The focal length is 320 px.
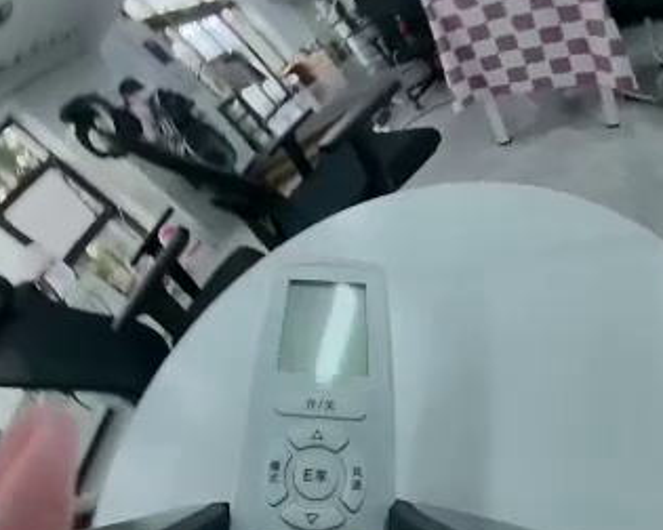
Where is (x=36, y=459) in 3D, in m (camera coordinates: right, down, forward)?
(-0.112, 0.066, 0.076)

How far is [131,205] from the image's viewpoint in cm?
305.2

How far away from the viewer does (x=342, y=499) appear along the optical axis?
0.075 m

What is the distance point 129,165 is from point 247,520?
331.4 cm

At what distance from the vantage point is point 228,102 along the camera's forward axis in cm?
445.3

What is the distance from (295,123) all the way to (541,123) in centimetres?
117.0

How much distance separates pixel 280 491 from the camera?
0.076 metres

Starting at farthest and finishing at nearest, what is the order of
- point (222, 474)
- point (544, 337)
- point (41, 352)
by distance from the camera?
point (41, 352) → point (222, 474) → point (544, 337)

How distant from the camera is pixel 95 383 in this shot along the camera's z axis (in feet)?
1.802

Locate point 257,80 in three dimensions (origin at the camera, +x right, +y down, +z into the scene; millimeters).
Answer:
(-1131, -3034, 5016)

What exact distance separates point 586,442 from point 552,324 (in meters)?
0.056

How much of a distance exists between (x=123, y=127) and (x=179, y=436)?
2.233ft

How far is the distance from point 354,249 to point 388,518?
20.9 centimetres

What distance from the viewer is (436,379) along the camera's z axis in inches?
5.64

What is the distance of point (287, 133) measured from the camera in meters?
1.167

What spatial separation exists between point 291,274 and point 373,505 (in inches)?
3.16

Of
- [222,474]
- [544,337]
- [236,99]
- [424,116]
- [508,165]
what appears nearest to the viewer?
[544,337]

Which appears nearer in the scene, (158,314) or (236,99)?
(158,314)

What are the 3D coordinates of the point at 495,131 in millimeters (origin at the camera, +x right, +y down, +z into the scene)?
(761, -655, 1440)

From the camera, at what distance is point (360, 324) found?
0.103 m

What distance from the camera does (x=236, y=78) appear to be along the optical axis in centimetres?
474.7

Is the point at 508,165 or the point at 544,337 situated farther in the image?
the point at 508,165

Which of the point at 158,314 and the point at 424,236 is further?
the point at 158,314
